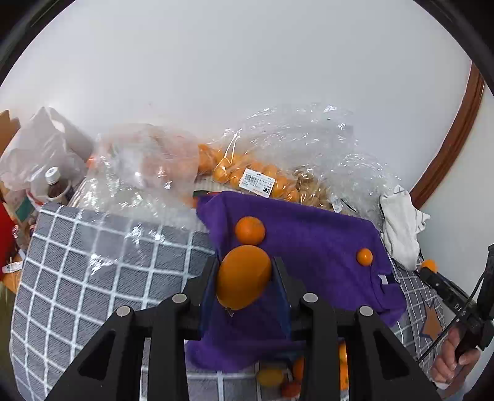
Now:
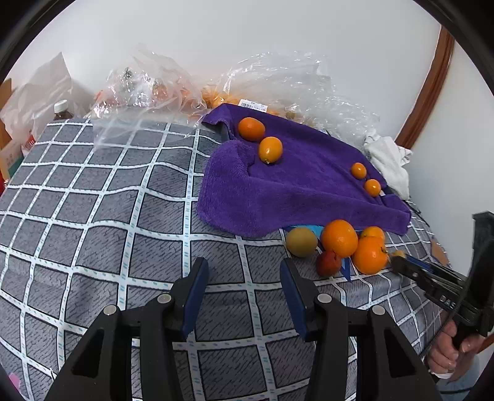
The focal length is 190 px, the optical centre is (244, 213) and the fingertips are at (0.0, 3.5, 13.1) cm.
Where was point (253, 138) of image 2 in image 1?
[252, 242]
